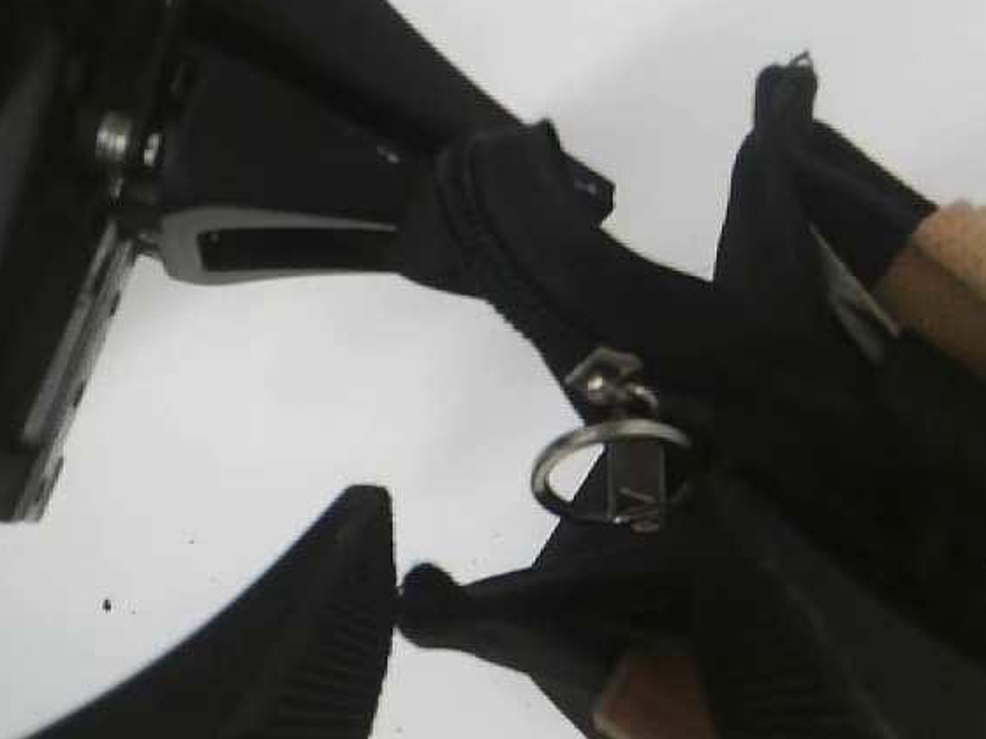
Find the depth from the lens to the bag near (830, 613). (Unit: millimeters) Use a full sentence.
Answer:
The bag lies at roughly 84 mm from the camera.
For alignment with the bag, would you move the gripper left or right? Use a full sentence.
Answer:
To reach the bag, the hand has to go right.
